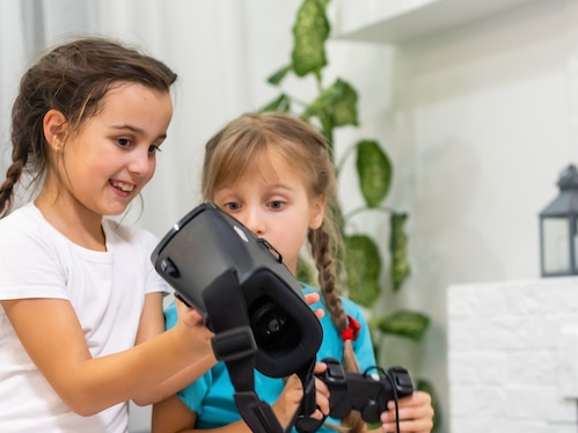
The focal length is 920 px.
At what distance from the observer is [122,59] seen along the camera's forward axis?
1152 millimetres

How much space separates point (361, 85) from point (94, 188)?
224cm

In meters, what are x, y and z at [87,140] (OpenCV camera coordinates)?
(-0.24, -0.09, 1.11)

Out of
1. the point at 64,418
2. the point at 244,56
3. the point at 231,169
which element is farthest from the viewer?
the point at 244,56

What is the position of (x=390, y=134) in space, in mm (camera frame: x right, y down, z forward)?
(350, -281, 3155)

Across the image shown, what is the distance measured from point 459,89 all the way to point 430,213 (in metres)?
0.41

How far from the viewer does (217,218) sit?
0.87m

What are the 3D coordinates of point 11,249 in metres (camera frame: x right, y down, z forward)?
(-0.32, 0.04, 1.07)

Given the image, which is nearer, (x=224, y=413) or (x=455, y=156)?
(x=224, y=413)

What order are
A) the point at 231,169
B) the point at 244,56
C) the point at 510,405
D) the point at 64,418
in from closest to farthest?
1. the point at 64,418
2. the point at 231,169
3. the point at 510,405
4. the point at 244,56

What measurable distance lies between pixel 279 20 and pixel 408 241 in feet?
2.82

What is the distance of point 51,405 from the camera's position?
109 centimetres

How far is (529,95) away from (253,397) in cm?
211

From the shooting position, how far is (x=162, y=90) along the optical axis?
116cm

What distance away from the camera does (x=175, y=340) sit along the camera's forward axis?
0.89m

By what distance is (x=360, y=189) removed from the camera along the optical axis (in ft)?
9.72

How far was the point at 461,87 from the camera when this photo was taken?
116 inches

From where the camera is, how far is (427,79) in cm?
307

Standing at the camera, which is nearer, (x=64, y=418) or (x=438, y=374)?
(x=64, y=418)

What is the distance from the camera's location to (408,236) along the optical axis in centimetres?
308

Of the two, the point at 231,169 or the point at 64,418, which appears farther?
the point at 231,169

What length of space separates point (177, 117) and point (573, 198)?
1098 millimetres

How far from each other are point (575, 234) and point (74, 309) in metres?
1.61
